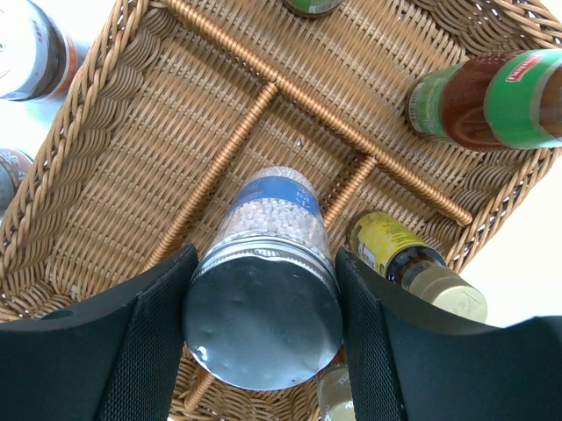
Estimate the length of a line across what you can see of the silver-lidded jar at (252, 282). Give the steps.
Real span ≈ 5.3 cm
Opposite edges: (186, 296), (333, 266)
Span in the image = √((333 - 186)² + (296 - 266)²) = 150 px
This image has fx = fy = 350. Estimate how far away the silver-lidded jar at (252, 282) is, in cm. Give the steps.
Distance = focal length × real span / span in the image = 350 × 5.3 / 150 = 12.4 cm
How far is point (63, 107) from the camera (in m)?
0.222
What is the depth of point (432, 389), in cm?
5.8
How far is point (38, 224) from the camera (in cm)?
25.9
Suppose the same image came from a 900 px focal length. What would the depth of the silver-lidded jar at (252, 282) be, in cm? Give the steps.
Distance = focal length × real span / span in the image = 900 × 5.3 / 150 = 31.8 cm
